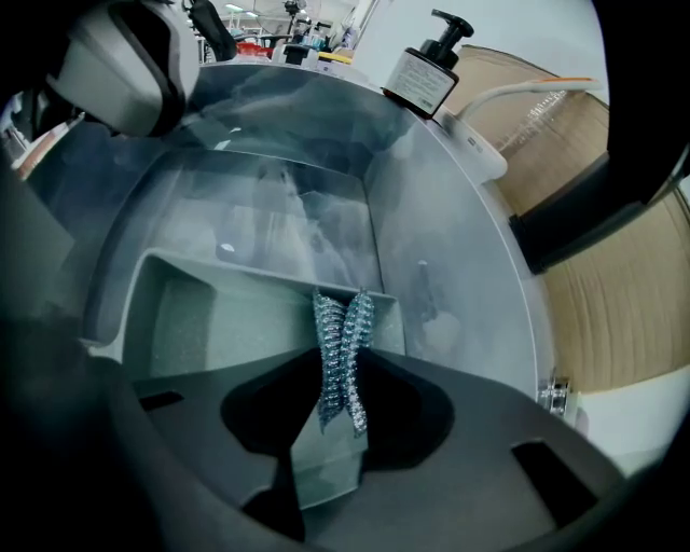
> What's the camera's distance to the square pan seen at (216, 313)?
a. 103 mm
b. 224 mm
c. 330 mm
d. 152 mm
a.
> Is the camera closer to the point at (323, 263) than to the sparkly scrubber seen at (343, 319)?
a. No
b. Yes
a.
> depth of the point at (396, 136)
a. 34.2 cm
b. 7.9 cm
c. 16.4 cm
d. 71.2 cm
c.
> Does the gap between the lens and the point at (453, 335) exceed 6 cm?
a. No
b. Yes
b.
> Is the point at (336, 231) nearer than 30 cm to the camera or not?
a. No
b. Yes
b.
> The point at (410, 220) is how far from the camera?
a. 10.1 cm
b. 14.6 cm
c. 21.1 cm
b.
